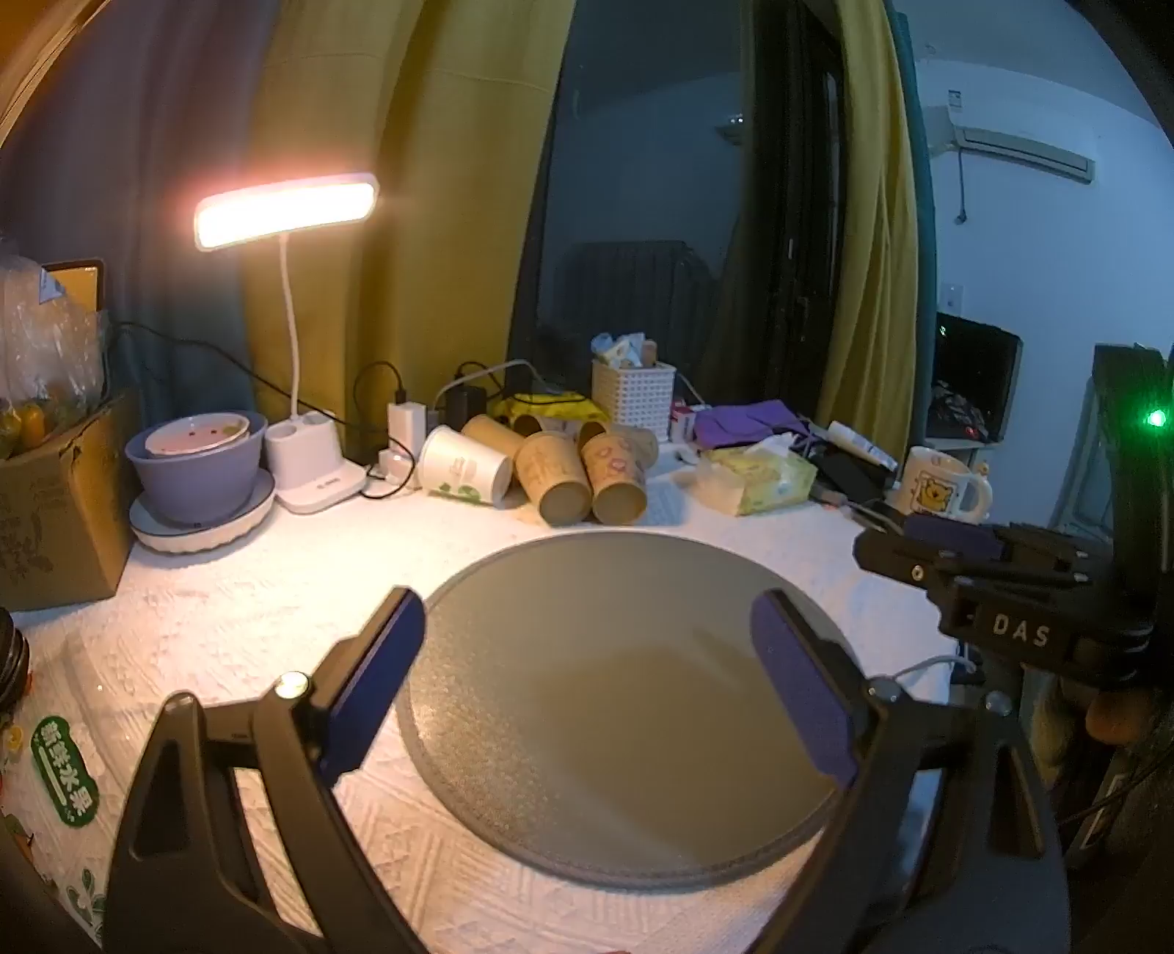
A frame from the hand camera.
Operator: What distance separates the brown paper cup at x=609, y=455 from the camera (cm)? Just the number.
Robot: 45.3
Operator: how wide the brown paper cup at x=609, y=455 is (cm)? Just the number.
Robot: 5.4
